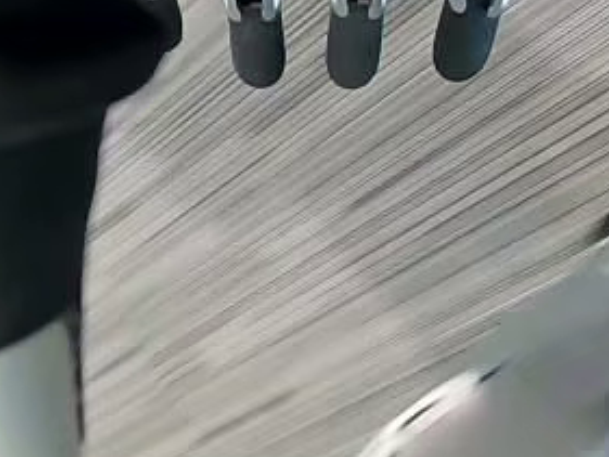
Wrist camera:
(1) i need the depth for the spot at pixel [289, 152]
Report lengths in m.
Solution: The camera is 0.592 metres from the spot at pixel [289, 152].
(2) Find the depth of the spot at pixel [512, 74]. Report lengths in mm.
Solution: Its depth is about 508 millimetres.
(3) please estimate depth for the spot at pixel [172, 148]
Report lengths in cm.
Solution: It's 64.3 centimetres away.
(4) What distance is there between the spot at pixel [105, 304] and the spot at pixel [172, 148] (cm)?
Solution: approx 19.5 centimetres
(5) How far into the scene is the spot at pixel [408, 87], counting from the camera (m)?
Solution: It's roughly 0.539 metres from the lens.
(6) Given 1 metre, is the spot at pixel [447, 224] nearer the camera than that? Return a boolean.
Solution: True
